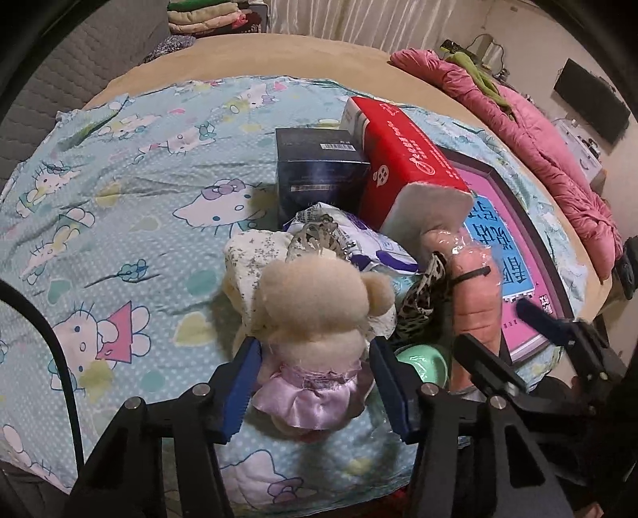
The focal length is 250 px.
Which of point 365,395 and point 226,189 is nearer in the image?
point 365,395

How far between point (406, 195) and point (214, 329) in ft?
0.52

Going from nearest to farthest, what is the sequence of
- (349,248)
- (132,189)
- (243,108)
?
(349,248) < (132,189) < (243,108)

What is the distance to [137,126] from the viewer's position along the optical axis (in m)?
0.26

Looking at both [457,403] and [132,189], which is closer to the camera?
[457,403]

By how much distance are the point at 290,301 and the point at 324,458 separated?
4.52 inches

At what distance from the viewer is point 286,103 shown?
1.141ft

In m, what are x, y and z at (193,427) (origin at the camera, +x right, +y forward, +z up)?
(-0.036, 0.055, -0.043)

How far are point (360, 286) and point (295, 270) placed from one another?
2.8 centimetres

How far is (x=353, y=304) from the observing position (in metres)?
0.10

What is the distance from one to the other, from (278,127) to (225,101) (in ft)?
0.45

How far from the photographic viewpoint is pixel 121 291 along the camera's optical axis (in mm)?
148

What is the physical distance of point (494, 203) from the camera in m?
0.31

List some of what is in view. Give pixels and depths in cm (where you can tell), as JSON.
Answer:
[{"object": "white-purple pouch", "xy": [359, 243], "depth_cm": 13.3}, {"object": "green bowl", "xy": [423, 363], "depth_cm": 13.1}, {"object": "dark blue box", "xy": [319, 175], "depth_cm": 18.2}, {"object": "pink quilt", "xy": [538, 140]}, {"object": "lilac dress", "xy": [315, 400], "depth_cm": 10.4}, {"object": "Hello Kitty sheet", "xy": [120, 223], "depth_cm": 17.9}]

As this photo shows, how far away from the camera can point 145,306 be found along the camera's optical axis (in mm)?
151

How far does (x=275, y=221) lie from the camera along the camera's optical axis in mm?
219

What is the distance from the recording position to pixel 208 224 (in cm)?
19.9

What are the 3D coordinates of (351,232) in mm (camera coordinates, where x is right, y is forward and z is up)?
(21, 144, 27)
